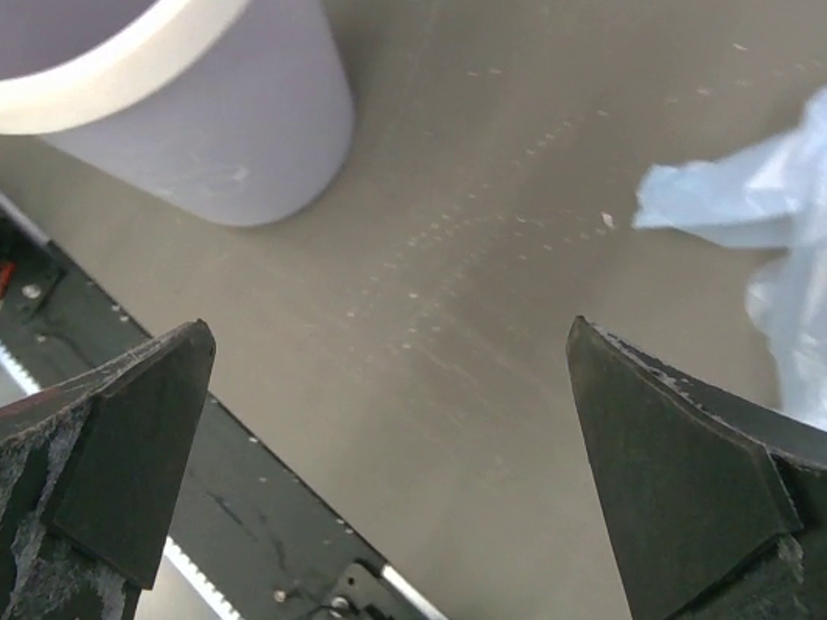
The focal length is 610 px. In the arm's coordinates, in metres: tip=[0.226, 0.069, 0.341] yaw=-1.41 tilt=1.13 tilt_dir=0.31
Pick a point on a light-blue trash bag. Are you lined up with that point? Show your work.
Light-blue trash bag: at (813, 191)
Where the gripper would land if lowered vertically: (530, 377)
Error right in the image ~ 0.176 m
Error up in the image ~ 0.101 m
Image right, in the arm's axes = (cos(yaw), sin(yaw)) = (cos(-1.41), sin(-1.41)) = (0.160, -0.987)
Image up, in the arm's axes = (-sin(yaw), cos(yaw)) = (0.987, 0.160)
Move = error right * image right + error up * image up = 0.176 * (0.160, -0.987) + 0.101 * (0.987, 0.160) = (0.128, -0.158) m
Goal = tip + move = (0.226, 0.069) + (0.128, -0.158) = (0.354, -0.089) m
Distance to move = sqrt(0.128**2 + (-0.158)**2) = 0.203 m
Lined up (within 0.02 m)? 0.203 >= 0.02, so no
